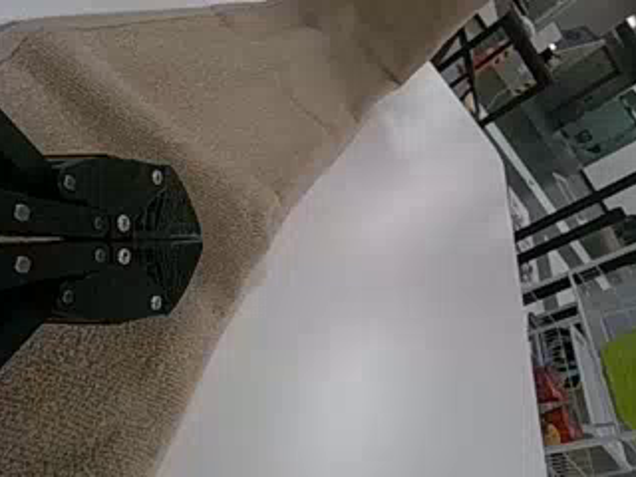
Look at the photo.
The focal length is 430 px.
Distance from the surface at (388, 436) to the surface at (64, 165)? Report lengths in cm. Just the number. 24.0
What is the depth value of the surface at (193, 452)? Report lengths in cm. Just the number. 19.1
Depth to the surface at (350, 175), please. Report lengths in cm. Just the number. 40.4
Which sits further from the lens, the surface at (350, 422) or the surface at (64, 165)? surface at (350, 422)
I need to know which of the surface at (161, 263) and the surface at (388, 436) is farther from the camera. surface at (388, 436)
